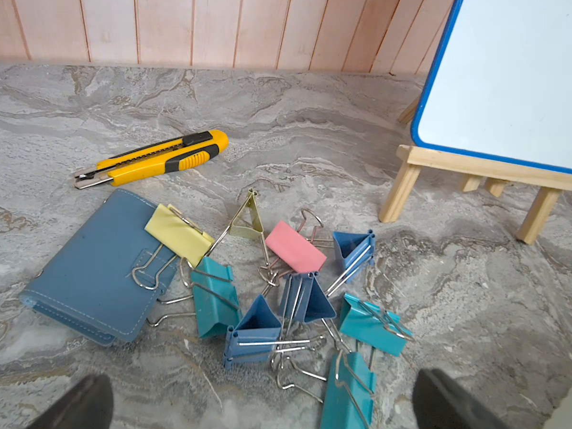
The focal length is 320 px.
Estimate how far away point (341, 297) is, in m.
0.280
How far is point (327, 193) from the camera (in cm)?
35.5
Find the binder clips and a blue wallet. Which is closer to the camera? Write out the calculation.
Binder clips: at (254, 328), depth ≈ 19.7 cm
Blue wallet: at (94, 273), depth ≈ 22.4 cm
Compare the depths: 19.7 < 22.4
Closer to the camera: binder clips
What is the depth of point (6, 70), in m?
0.369
